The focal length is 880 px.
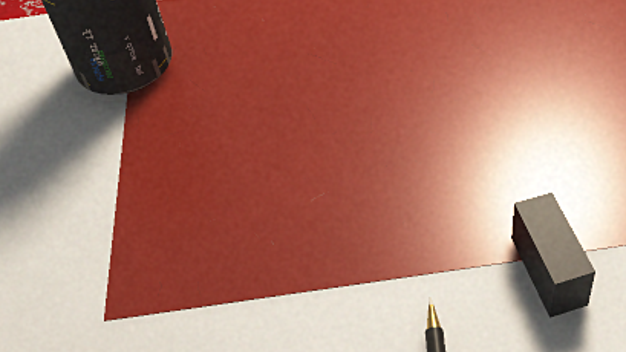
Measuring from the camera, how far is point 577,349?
446mm

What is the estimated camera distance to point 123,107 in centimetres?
59.4

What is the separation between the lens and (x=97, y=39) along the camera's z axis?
1.820 ft

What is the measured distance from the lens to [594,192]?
0.50m
